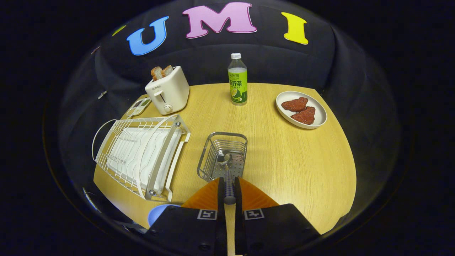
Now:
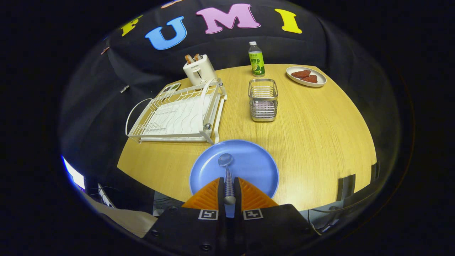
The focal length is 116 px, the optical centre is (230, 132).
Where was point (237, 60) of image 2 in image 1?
[219, 75]
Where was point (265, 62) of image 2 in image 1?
[251, 81]
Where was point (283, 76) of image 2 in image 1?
[270, 106]
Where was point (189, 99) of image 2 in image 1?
[149, 130]
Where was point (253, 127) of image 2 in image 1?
hidden
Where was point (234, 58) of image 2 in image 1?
[214, 71]
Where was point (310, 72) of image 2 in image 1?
[307, 102]
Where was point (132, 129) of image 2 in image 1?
[98, 155]
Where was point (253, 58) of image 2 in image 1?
[233, 80]
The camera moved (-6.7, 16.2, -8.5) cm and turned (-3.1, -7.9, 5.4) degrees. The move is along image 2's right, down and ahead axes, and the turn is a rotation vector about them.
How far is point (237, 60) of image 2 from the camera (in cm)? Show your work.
In image 1: (219, 75)
Lens distortion: too large to triangulate
Depth by eye ≈ 64.3 cm
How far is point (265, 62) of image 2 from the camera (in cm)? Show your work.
In image 1: (251, 81)
Lens distortion: too large to triangulate
Depth by eye ≈ 63.0 cm
